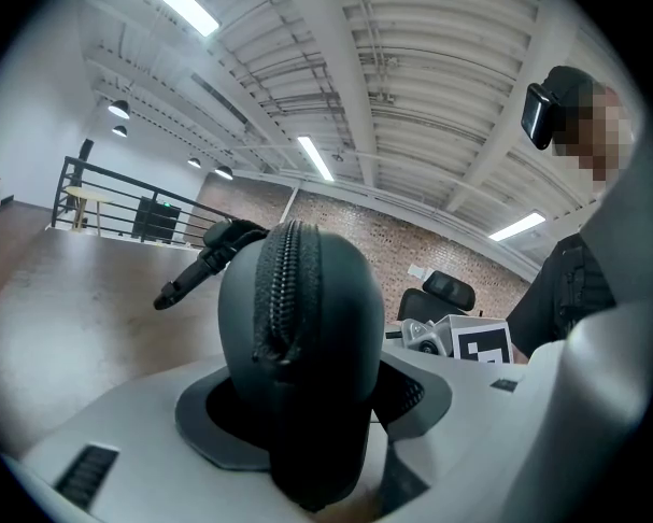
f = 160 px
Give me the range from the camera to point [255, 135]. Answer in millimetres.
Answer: 2916 mm
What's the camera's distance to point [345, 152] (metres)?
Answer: 2.268 m
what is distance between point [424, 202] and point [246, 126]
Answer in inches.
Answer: 162.7 in
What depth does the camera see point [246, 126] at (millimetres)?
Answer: 2517 mm
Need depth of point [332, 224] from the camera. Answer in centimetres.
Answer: 392.9 cm
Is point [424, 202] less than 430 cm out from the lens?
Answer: yes
